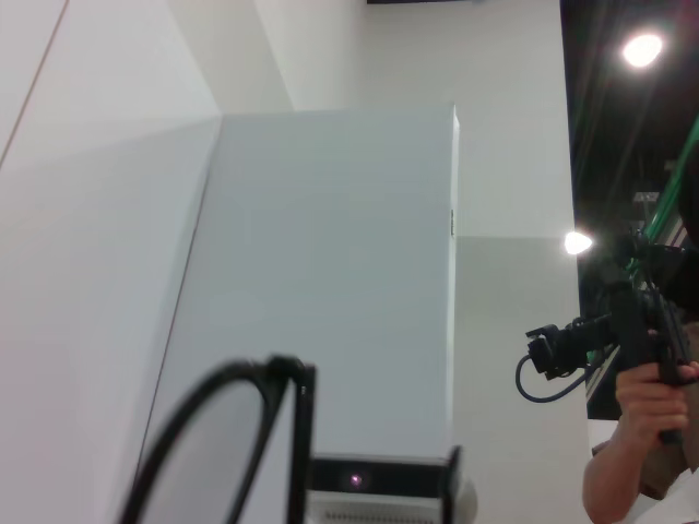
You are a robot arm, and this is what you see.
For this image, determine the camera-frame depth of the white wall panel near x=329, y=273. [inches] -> I'd estimate 35.1 in.
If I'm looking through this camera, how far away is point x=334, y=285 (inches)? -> 34.7 in from the camera.
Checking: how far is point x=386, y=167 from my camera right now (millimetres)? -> The camera is 967 mm from point x=386, y=167.
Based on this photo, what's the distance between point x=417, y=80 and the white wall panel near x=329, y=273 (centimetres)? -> My estimate is 160.2 cm.
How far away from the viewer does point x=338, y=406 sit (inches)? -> 31.4 in from the camera.
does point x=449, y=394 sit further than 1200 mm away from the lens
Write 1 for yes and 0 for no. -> 0
